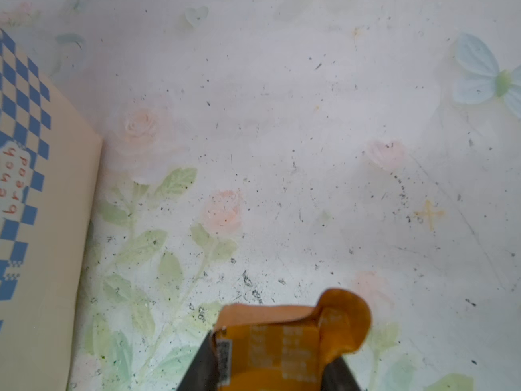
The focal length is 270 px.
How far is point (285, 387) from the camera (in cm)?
7.2
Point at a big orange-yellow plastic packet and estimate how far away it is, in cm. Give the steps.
Pixel: (276, 345)
Edges: (217, 358), (353, 351)
Span in pixels = sqrt((353 - 217)^2 + (358 - 351)^2) = 136 px
Actual span: about 3.9 cm
Depth = focal length * actual span / span in pixels = 270 * 3.9 / 136 = 7.7 cm
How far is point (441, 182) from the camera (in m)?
0.26
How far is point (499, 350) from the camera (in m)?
0.21
